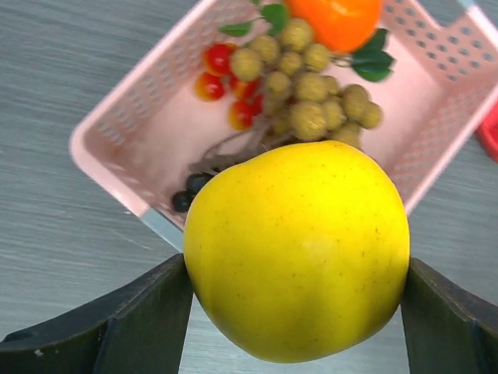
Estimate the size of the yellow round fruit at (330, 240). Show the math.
True size: about 7.1 cm
Opposite edges: (196, 291), (405, 213)
Apparent size = sqrt((405 - 196)^2 + (291 - 213)^2) = 223 px
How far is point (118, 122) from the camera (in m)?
0.27
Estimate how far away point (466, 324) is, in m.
0.08
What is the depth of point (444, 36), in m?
0.35
